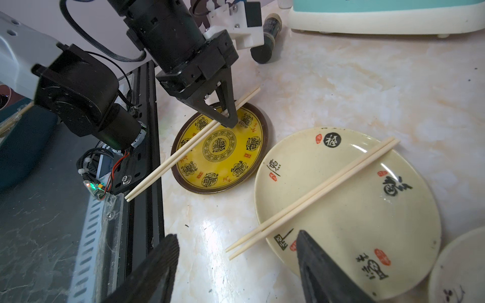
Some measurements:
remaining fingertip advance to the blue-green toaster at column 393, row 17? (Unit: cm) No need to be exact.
23cm
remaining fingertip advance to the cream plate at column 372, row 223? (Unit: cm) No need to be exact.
5cm
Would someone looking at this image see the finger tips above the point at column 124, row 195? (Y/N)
N
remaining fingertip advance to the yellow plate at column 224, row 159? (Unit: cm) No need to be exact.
15cm
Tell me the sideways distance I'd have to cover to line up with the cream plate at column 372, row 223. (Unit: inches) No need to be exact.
5in to the right
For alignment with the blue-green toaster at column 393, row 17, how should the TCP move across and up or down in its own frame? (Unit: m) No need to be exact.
0.22m to the right, 0.13m up
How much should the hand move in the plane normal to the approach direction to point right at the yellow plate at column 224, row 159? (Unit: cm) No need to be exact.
2cm to the left, 4cm down
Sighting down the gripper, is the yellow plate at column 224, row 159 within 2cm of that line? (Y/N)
N
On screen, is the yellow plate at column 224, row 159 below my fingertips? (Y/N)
N
